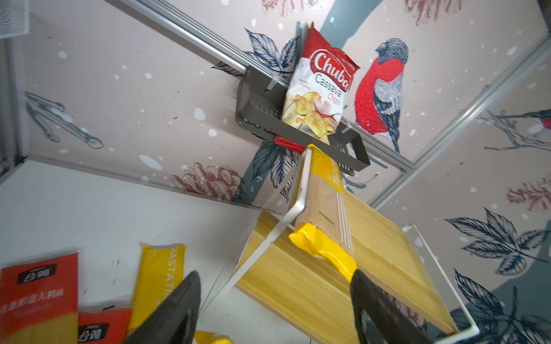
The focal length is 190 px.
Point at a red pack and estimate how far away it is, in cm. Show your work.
Location: (320, 82)
Opposite edges: (302, 130), (335, 48)
Apparent size = √((335 - 302)² + (130 - 48)²) = 88 px
Actual size ≈ 21.5 cm
Distance = focal length × actual size / apparent size = 190 × 21.5 / 88 = 46.4 cm
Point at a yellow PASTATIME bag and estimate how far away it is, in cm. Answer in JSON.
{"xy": [161, 268], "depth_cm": 41.3}
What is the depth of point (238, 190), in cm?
71.9
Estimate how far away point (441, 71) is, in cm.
62.3
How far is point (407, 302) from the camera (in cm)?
26.6
